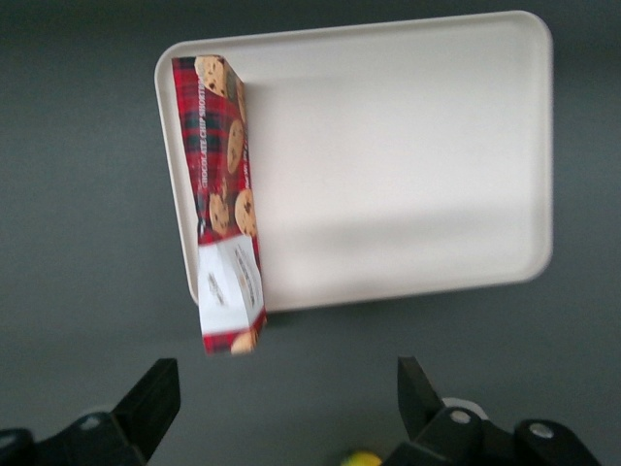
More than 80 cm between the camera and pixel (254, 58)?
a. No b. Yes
a
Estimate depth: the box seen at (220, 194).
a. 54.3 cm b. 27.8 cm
b
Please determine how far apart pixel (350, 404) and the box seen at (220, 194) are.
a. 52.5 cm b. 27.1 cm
b
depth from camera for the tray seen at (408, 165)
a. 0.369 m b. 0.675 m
a
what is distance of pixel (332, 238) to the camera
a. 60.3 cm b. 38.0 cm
b
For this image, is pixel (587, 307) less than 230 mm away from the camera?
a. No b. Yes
a
